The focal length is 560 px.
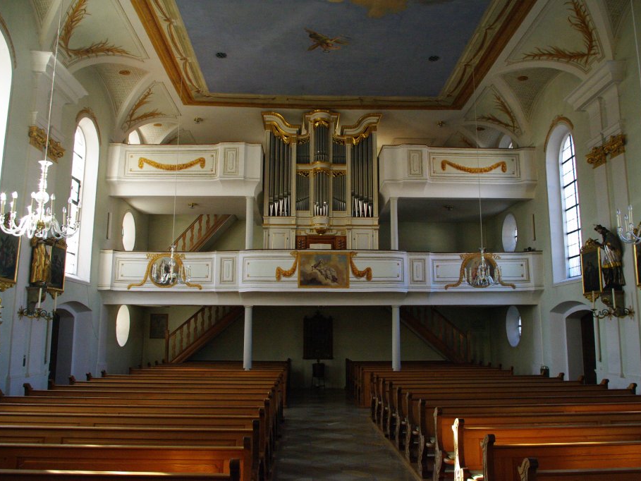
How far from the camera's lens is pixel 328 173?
17454mm

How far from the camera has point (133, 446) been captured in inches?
194

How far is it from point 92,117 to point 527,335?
1401cm

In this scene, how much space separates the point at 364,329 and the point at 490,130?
837 cm

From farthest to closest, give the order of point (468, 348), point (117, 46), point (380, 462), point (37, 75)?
point (468, 348) → point (117, 46) → point (37, 75) → point (380, 462)

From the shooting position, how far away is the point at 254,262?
15.5m

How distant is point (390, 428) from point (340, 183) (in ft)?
28.5

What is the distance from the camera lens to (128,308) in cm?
1889

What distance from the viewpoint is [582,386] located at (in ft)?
35.4

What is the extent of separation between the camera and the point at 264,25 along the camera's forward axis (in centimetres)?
1346

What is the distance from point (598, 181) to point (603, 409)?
6.42 meters

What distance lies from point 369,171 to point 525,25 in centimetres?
622

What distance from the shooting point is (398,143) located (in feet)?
66.3

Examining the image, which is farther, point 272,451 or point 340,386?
point 340,386

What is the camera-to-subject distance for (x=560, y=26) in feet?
41.6

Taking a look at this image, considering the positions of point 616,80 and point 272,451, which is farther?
point 616,80

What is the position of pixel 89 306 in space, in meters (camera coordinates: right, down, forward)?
(-6.15, 1.76, 14.86)

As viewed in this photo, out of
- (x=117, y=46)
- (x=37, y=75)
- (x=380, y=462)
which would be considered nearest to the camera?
(x=380, y=462)

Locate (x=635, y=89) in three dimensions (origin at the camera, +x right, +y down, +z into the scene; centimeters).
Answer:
(650, -311, 1158)

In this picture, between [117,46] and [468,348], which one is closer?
[117,46]

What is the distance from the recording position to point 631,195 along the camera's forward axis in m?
11.7

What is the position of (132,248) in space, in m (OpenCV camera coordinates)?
(-6.44, 0.28, 19.14)

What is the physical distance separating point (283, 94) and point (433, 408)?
1180 centimetres
